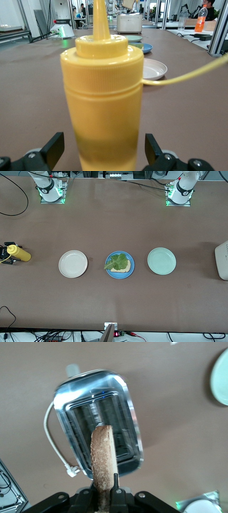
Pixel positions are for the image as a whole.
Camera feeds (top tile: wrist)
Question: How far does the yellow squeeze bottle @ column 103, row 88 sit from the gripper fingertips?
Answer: 8.9 centimetres

